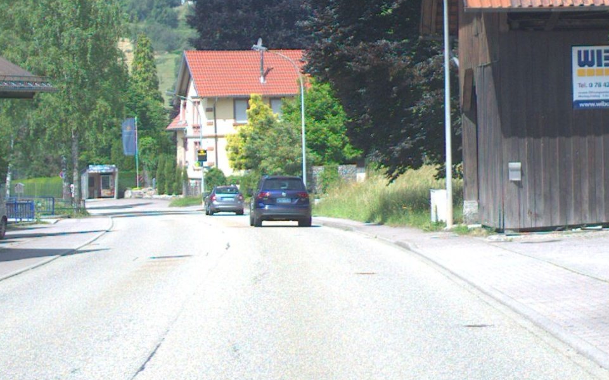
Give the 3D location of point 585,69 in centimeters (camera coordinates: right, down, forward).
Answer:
(568, -243, 4391)

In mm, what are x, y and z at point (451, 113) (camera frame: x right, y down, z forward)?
(3905, -2013, 57684)

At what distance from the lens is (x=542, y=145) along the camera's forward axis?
44084 mm

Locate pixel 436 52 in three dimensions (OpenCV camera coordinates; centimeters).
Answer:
(359, -371, 5892)

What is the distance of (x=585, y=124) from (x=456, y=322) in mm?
22289

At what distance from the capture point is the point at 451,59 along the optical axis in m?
58.7

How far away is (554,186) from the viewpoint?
44.1 m

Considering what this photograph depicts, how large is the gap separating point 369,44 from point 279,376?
1685 inches

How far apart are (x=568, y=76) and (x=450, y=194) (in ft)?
58.3

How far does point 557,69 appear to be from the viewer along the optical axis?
44.0 metres

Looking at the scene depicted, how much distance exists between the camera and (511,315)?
76.4ft

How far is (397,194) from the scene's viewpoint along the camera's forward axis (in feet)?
223

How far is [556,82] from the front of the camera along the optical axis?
43975mm

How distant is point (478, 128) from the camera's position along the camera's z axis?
57457 mm

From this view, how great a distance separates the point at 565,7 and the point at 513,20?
7.07ft

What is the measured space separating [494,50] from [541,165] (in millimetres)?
5428

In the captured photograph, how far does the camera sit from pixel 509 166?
1813 inches
